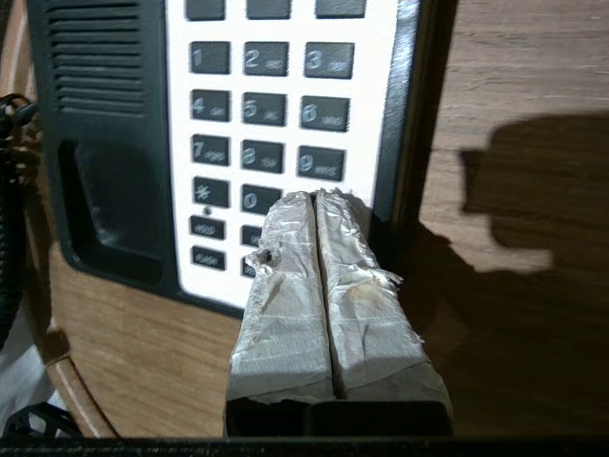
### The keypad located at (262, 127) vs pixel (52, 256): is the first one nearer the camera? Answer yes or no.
yes

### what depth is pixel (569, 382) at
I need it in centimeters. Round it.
Roughly 16 centimeters.

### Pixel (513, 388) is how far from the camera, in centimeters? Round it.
Roughly 16 centimeters from the viewpoint.

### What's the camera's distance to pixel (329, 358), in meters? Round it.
It's about 0.07 meters away.

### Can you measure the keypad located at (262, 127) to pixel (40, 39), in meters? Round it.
0.10 meters or so.

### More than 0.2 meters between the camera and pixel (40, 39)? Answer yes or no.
no

